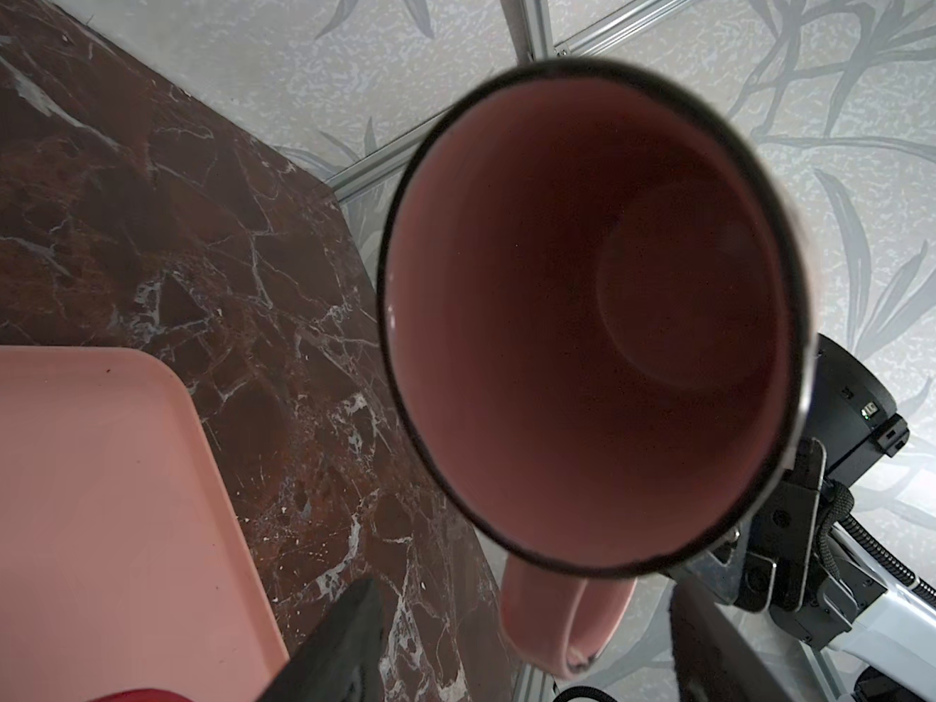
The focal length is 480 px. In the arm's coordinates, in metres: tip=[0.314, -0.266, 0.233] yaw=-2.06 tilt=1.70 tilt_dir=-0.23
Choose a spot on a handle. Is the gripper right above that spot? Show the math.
Handle: at (564, 620)
Spot straight below the gripper: below the image
Offset right in the image: about 0.012 m
Offset up in the image: about 0.009 m
Image right, in the arm's axes = (cos(yaw), sin(yaw)) = (cos(-2.06), sin(-2.06)) = (-0.470, -0.883)
Image up, in the arm's axes = (-sin(yaw), cos(yaw)) = (0.883, -0.470)
Move = offset right * image right + offset up * image up = 0.012 * (-0.470, -0.883) + 0.009 * (0.883, -0.470) = (0.002, -0.015) m
Goal = tip + move = (0.314, -0.266) + (0.002, -0.015) = (0.316, -0.281) m
Length of the move = sqrt(0.002^2 + (-0.015)^2) = 0.015 m
Lined up (within 0.02 m)? 0.015 < 0.02, so yes
